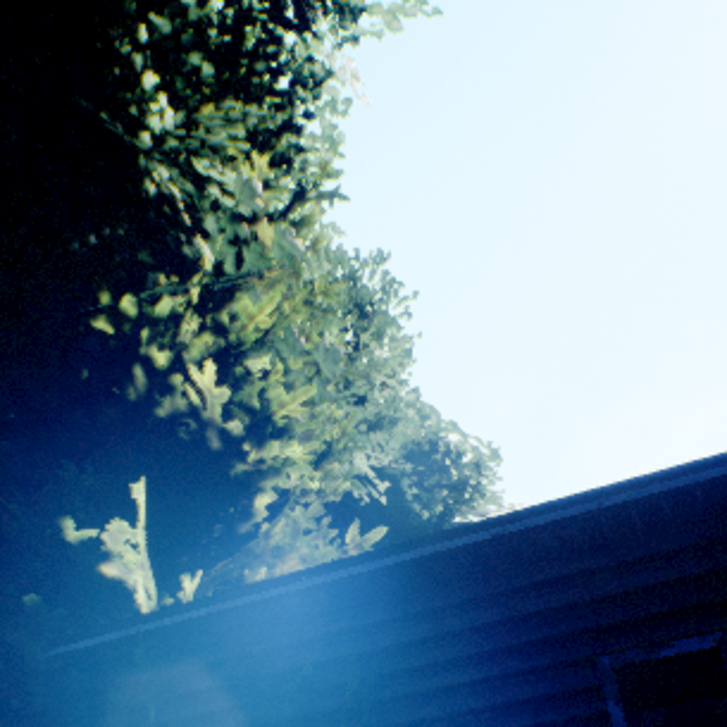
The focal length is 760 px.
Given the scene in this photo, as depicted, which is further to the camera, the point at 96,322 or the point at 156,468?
the point at 156,468

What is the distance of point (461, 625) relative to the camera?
6535mm

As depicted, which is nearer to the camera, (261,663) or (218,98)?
(261,663)

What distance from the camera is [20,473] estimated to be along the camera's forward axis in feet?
31.3

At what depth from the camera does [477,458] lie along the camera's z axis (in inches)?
988

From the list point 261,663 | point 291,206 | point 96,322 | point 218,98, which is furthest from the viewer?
point 291,206

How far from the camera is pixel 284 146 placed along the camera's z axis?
13.9 meters

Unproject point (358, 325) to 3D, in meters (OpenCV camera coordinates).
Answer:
(-0.12, -0.85, 20.43)

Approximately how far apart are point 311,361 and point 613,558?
22.4 feet

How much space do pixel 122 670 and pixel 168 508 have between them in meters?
2.01

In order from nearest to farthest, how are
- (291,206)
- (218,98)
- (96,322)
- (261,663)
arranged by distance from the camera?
(261,663) < (96,322) < (218,98) < (291,206)

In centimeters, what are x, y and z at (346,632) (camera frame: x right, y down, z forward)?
(-16, 258, 695)

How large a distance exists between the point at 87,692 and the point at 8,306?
486 centimetres

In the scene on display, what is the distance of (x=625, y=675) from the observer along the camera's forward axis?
10.5 meters

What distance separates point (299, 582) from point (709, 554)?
11.0ft

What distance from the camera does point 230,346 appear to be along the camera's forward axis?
32.6ft

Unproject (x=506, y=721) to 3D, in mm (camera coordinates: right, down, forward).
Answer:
(1209, 2998, 5956)

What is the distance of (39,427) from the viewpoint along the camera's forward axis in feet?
29.7

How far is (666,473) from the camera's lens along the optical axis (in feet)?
17.1

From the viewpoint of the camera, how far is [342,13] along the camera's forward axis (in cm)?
1340

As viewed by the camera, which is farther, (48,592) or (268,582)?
(48,592)

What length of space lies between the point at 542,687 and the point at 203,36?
13.2 meters

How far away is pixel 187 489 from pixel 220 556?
3.03 feet
